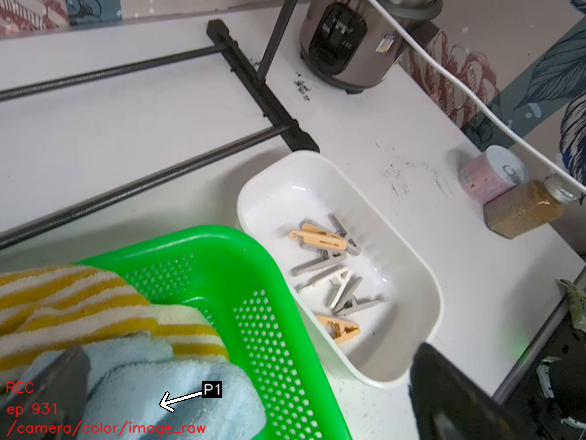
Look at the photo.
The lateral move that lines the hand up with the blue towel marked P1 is 52 mm to the left.
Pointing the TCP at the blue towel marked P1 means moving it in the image down.
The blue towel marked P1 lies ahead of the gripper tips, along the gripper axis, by 56 mm.
